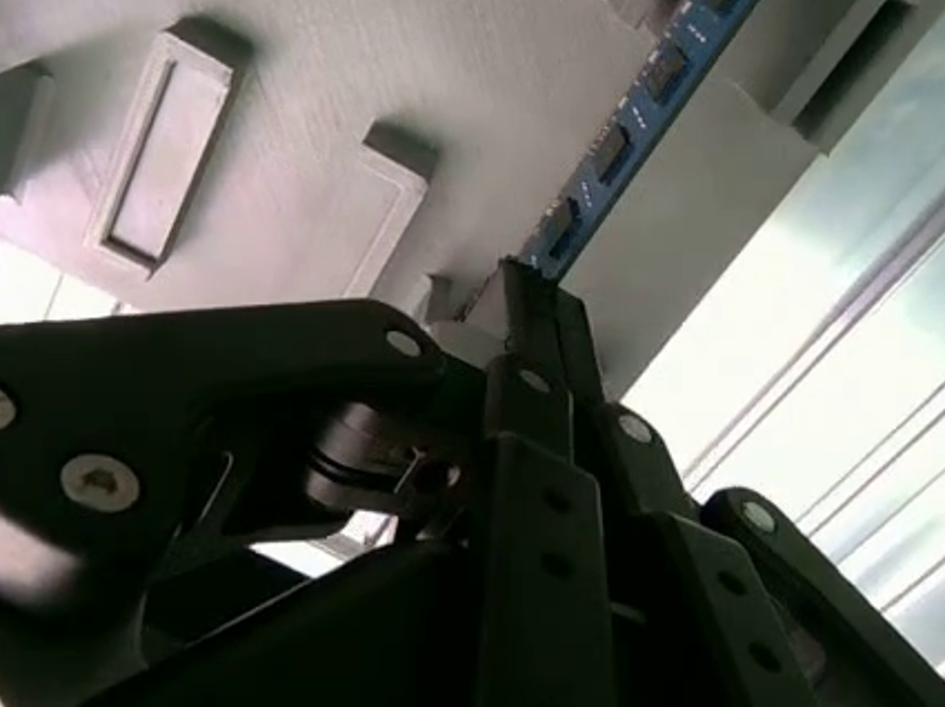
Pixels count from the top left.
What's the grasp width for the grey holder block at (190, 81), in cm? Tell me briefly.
Best guess: 1.8 cm.

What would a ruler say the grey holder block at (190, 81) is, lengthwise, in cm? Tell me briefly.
5.8 cm, roughly.

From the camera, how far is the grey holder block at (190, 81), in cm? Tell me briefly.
About 18.7 cm from the camera.

